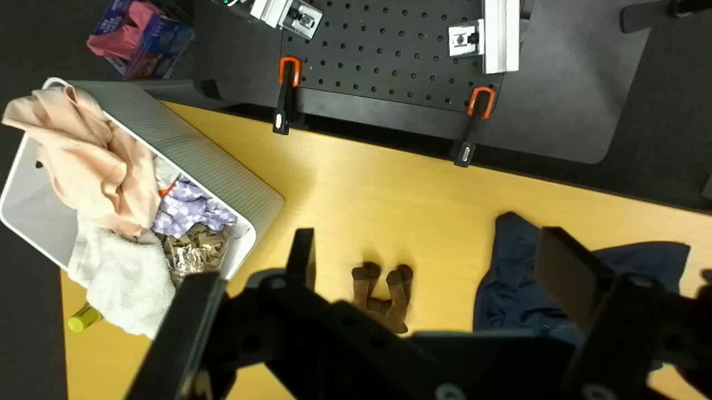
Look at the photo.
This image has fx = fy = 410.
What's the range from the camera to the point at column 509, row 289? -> ~2.3 feet
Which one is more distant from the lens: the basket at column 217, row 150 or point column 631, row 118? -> point column 631, row 118
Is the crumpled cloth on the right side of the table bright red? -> No, it's dark navy blue.
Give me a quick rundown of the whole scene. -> A yellow work surface holds a light-colored basket full of cloth items on the left, a small brown object in the middle and a crumpled navy cloth on the right. A dark perforated plate with metal fixtures and two orange-and-black clamps runs along the top. Black gripper parts block much of the bottom of the view.
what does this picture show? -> A robot gripper's view of a yellow table with a basket of fabrics, a dark blue cloth and a small brown item, next to a clamped black platform.
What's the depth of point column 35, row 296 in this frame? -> ~6.7 feet
